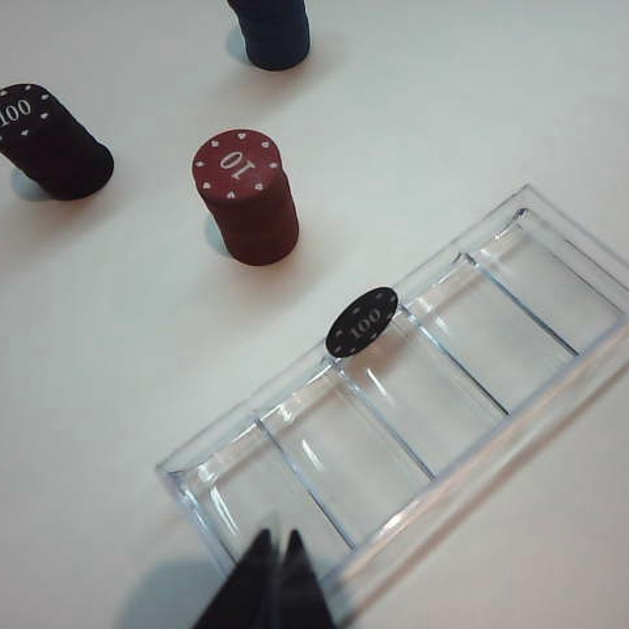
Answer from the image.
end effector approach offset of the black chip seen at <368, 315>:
6.1 inches
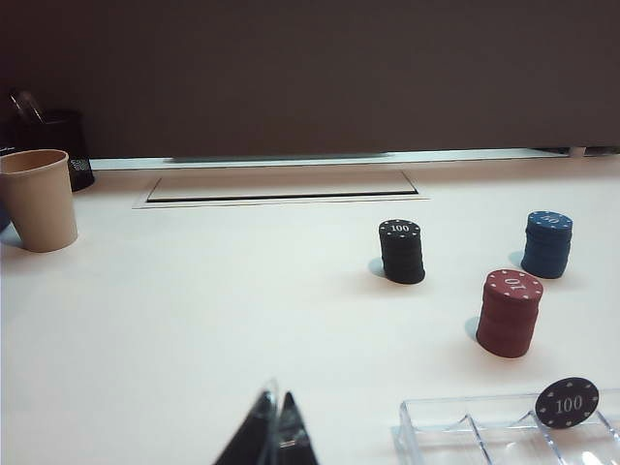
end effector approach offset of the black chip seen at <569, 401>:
4.7 inches
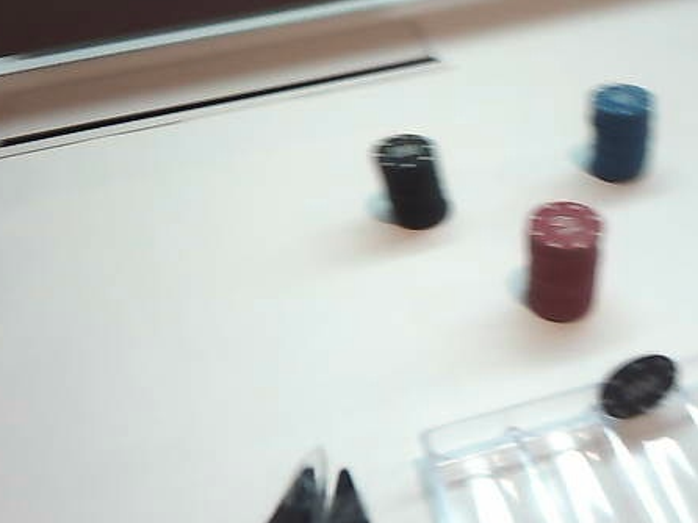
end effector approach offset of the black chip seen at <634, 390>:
7.0 inches
